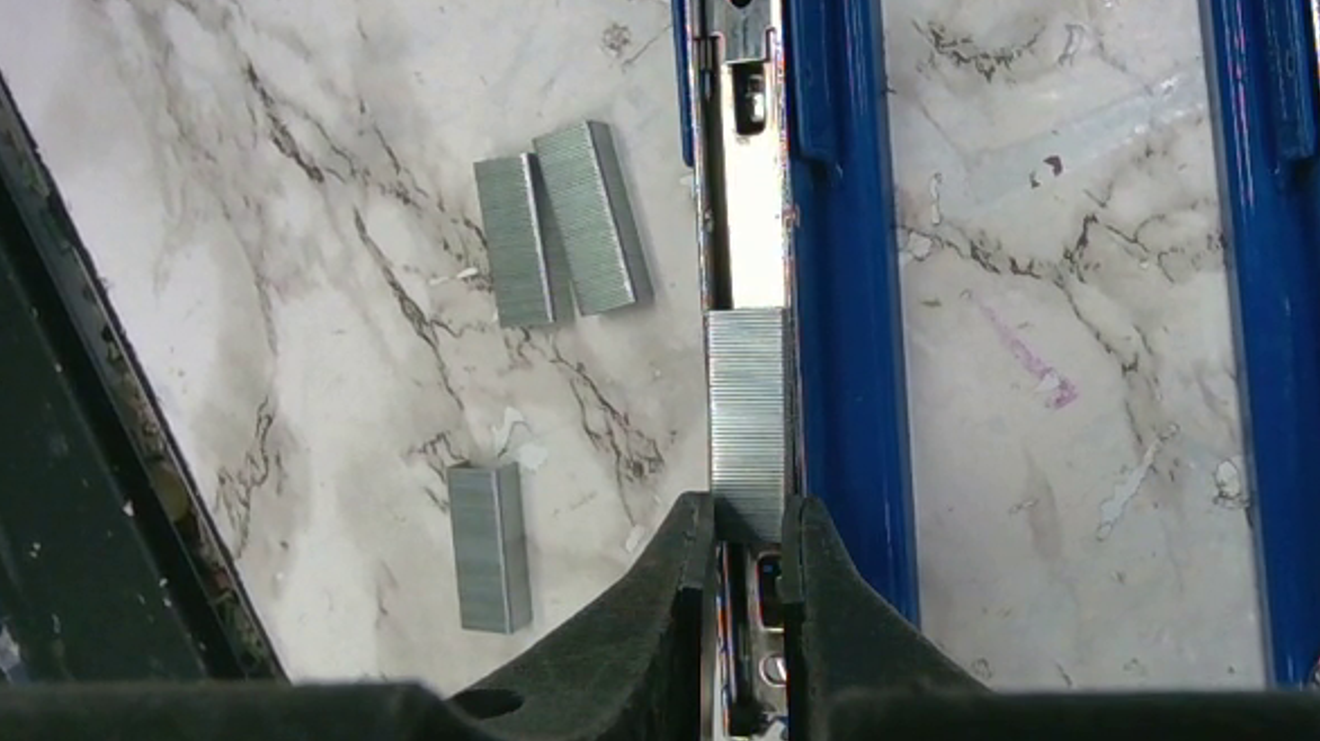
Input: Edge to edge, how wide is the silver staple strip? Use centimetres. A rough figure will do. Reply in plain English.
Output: 1 centimeter wide.
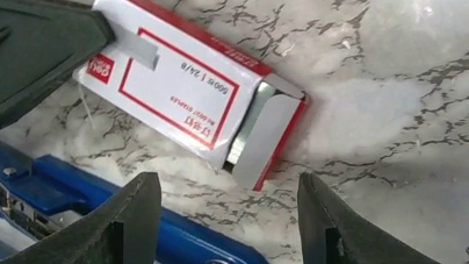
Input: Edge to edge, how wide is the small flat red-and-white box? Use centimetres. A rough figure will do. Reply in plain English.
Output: 4 centimeters wide.
